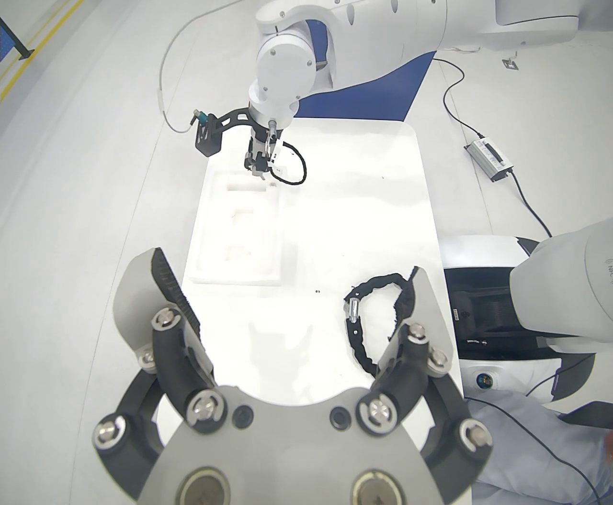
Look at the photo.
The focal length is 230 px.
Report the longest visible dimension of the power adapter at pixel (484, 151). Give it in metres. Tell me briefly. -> 0.28 m end to end.
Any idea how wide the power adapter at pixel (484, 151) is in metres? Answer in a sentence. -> I'd estimate 0.15 m.
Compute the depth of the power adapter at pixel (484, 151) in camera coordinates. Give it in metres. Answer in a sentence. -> It's about 1.33 m away.
